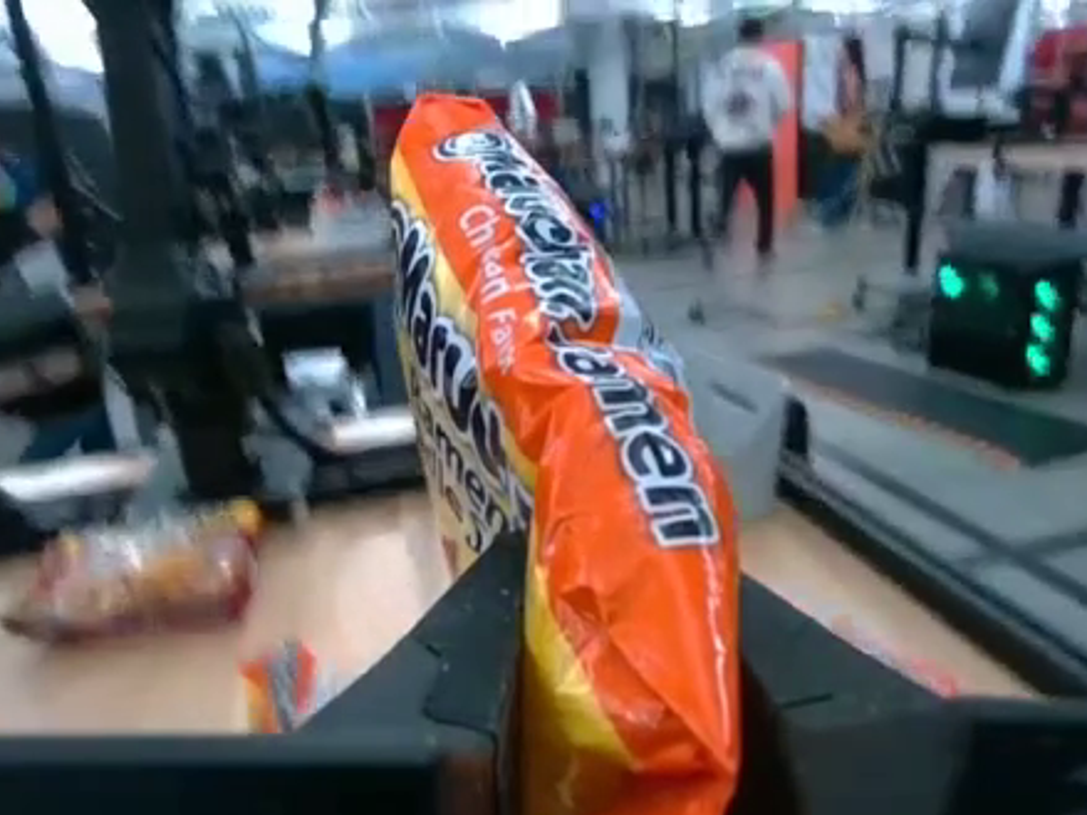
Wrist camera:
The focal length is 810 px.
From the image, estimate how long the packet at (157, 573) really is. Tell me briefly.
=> Probably 127 millimetres.
